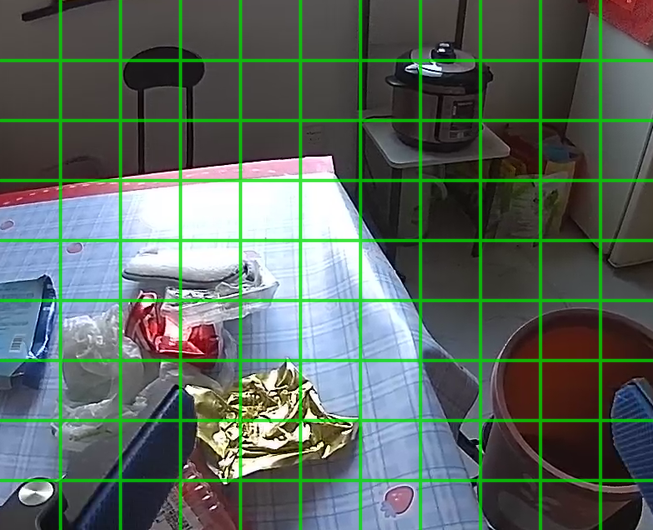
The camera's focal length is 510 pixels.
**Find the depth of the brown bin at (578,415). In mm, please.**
The brown bin at (578,415) sits about 640 mm away.

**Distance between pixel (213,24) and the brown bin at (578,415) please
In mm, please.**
Looks like 1394 mm.

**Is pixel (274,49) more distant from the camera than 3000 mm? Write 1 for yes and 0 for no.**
0

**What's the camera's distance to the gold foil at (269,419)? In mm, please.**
Roughly 451 mm from the viewpoint.

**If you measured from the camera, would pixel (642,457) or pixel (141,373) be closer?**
Pixel (642,457), by the look of it.

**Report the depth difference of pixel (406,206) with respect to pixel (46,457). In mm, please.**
About 1254 mm further away.

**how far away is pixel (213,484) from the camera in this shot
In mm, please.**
384 mm, roughly.

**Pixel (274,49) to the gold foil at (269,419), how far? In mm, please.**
It's about 1331 mm.

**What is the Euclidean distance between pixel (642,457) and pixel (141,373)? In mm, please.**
About 434 mm.

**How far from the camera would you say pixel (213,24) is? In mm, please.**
1401 mm from the camera.

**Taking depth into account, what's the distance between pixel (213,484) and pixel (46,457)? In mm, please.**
Around 204 mm.

